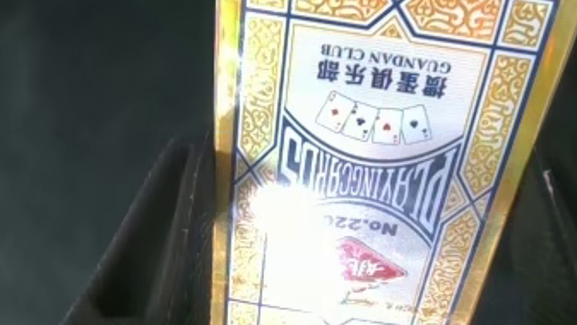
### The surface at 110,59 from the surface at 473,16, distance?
Looks like 9.9 centimeters.

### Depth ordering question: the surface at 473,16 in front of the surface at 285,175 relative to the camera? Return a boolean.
True

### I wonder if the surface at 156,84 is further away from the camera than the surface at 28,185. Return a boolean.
False

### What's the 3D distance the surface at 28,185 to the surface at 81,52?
roughly 5.7 centimeters

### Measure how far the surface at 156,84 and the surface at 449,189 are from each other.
It's about 8.5 centimeters.

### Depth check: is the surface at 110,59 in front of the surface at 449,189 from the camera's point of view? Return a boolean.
False

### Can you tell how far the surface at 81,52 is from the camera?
Around 15.6 centimeters.

